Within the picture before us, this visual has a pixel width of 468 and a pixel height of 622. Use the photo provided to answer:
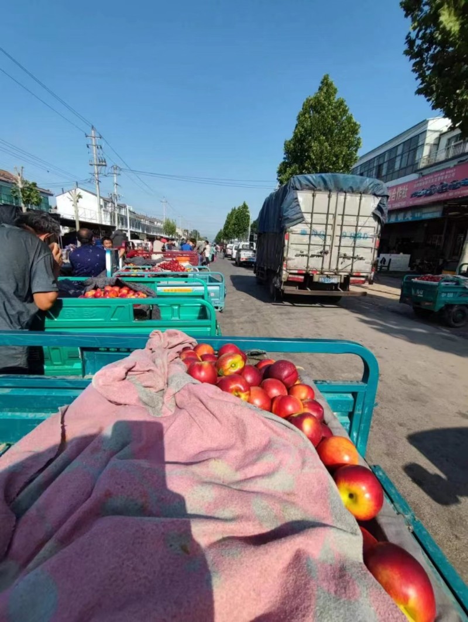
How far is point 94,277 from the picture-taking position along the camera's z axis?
5.13 meters

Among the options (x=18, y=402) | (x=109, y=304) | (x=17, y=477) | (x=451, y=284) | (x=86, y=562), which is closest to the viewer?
(x=86, y=562)

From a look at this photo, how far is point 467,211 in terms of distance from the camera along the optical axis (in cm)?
1566

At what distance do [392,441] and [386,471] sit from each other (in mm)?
553

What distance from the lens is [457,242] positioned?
19.8m

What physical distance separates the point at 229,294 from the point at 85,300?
8974mm

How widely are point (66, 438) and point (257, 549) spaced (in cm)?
100

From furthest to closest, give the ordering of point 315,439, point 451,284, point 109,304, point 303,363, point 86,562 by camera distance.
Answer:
point 451,284
point 303,363
point 109,304
point 315,439
point 86,562

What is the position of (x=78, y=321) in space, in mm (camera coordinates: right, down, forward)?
(-1935, 134, 3826)

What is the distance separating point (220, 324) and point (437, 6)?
26.5 feet

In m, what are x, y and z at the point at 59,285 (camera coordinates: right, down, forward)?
(-2.63, -0.38, 4.65)

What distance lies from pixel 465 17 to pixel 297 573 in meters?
9.49

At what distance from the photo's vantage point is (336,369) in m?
5.30

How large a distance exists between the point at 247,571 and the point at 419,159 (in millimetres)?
31166

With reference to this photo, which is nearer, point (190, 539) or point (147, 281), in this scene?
point (190, 539)

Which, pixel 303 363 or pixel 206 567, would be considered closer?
pixel 206 567

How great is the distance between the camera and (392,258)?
22438mm

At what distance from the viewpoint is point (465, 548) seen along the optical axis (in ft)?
7.38

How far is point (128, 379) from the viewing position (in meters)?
1.65

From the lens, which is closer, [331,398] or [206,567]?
[206,567]

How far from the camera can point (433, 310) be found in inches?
316

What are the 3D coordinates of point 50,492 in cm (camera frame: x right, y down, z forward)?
(-66, 66, 111)

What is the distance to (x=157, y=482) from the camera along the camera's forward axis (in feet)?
3.63
